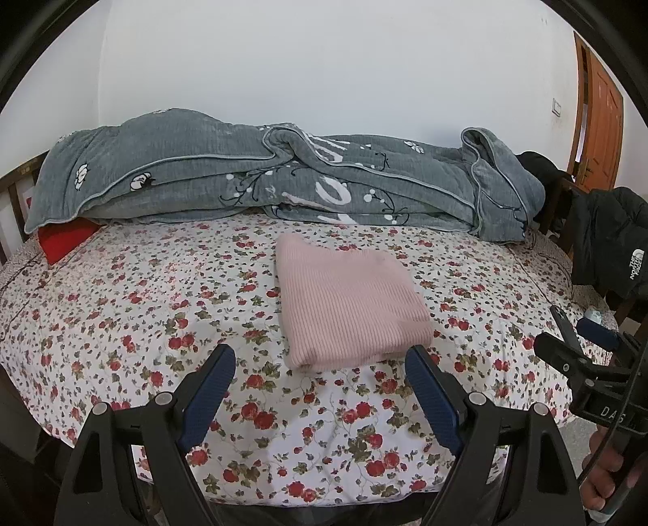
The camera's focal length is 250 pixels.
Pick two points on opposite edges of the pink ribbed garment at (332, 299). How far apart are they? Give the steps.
Actual span ~ 19.1 cm
Opposite edges: (281, 304), (416, 291)
Span in the image = sqrt((416 - 281)**2 + (304 - 291)**2) = 136 px
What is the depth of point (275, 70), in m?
0.630
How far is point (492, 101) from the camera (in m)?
0.686
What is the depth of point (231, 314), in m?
0.362
